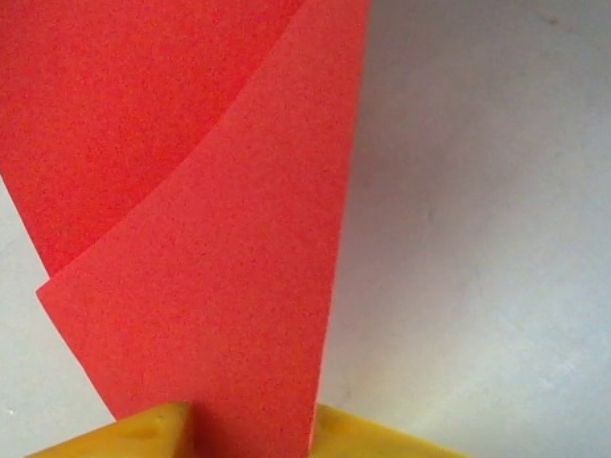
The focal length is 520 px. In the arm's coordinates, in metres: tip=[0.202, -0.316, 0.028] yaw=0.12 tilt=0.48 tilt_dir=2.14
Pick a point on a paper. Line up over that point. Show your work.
Paper: pixel (155, 70)
Going straight down, the gripper lands at: (239, 428)
Offset right in the picture ≈ -0.018 m
Offset up in the picture ≈ 0.068 m
Picture right, in the arm's axes = (cos(yaw), sin(yaw)) = (cos(0.12), sin(0.12)) = (0.993, 0.120)
Picture up, in the arm's axes = (-sin(yaw), cos(yaw)) = (-0.120, 0.993)
Move = offset right × picture right + offset up × picture up = -0.018 × (0.993, 0.120) + 0.068 × (-0.120, 0.993) = (-0.026, 0.065) m
Target = tip + move = (0.202, -0.316) + (-0.026, 0.065) = (0.176, -0.251) m
Distance to move = √((-0.026)² + 0.065²) = 0.070 m
Lined up already (within 0.02 m)? 0.070 ≥ 0.02, so no
